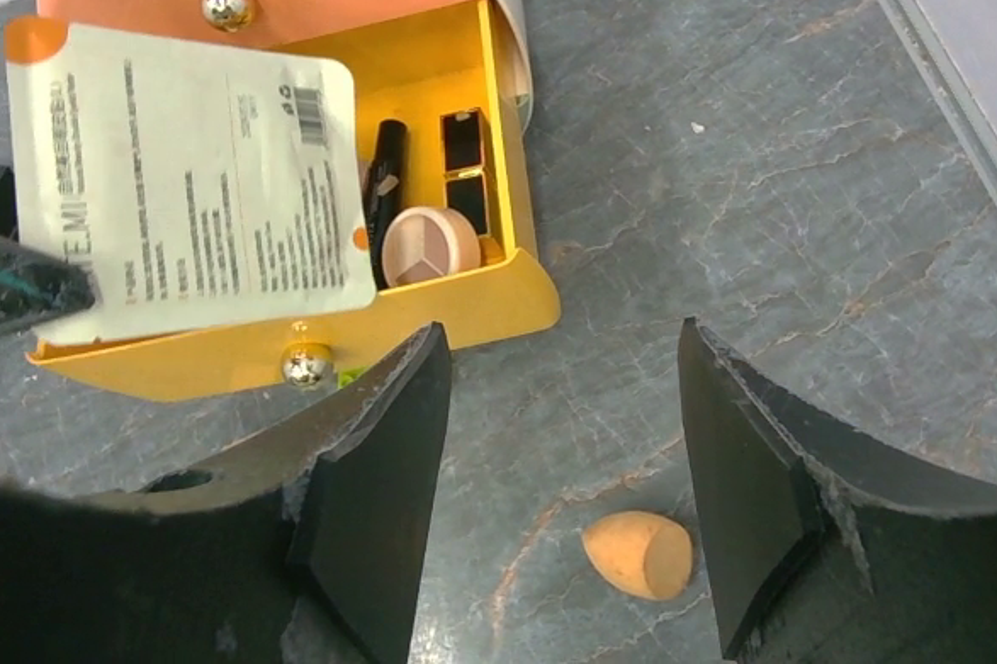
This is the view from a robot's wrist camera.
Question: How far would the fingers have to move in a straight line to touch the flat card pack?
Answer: 0.159 m.

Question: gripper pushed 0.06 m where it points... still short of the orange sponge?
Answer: No.

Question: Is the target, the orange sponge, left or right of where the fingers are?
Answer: Right.

